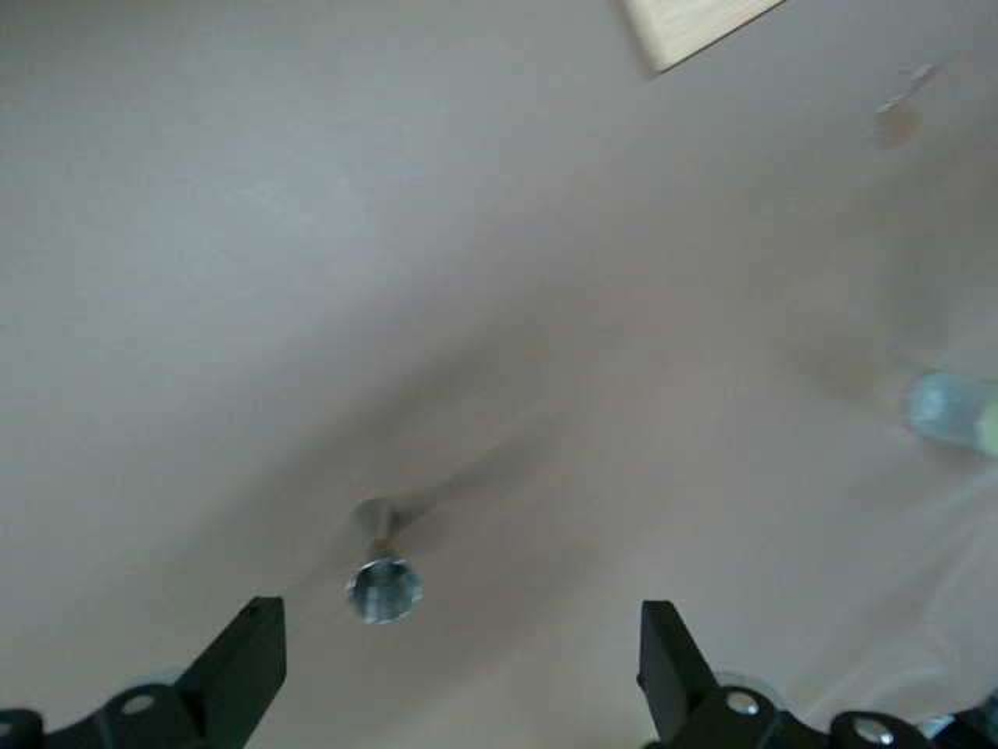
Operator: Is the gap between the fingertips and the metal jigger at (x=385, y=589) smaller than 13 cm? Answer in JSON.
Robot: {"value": false}
